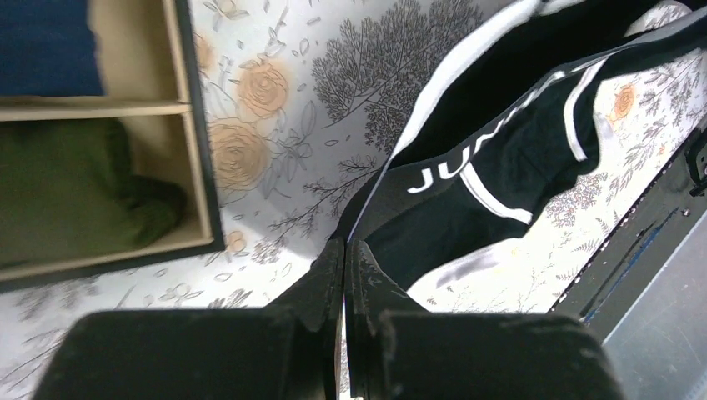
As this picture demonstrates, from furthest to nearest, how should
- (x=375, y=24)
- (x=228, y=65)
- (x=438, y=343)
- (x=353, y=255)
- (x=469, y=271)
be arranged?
(x=469, y=271), (x=375, y=24), (x=228, y=65), (x=353, y=255), (x=438, y=343)

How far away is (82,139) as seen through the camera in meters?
0.131

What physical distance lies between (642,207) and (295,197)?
0.393 m

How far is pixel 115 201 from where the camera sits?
13.5cm

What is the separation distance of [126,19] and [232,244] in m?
0.125

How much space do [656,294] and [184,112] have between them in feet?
1.872

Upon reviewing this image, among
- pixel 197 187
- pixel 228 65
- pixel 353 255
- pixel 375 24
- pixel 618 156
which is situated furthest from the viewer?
pixel 618 156

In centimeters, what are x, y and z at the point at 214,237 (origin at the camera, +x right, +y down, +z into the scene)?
(-6.4, 1.5, 16.2)

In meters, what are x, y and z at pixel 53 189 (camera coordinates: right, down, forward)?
(-0.108, -0.005, 0.127)

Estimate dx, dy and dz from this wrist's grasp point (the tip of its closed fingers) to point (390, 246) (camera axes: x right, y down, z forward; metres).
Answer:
(0.026, 0.010, 0.093)

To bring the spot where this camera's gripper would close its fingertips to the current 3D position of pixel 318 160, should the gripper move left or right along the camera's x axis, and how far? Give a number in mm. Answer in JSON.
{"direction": "left", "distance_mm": 21}

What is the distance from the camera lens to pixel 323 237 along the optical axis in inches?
9.43

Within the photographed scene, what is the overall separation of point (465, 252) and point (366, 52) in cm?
16.1

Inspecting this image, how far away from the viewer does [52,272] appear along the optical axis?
140 millimetres

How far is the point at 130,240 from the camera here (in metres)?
0.144

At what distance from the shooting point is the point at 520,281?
0.338 m

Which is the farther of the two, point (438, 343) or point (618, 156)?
point (618, 156)

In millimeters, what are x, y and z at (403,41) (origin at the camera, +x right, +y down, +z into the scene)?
(31, -103, 227)

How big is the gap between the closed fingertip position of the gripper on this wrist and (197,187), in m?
0.071

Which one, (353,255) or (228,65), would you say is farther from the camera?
(228,65)

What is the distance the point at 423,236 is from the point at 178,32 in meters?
0.185

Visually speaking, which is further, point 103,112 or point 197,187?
point 197,187

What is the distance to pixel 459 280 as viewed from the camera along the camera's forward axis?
30.2cm

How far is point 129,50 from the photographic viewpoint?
167 mm

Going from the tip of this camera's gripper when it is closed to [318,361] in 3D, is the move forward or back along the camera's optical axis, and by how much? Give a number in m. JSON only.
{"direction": "back", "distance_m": 0.100}

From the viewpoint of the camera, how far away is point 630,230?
395mm

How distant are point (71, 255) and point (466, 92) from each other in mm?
212
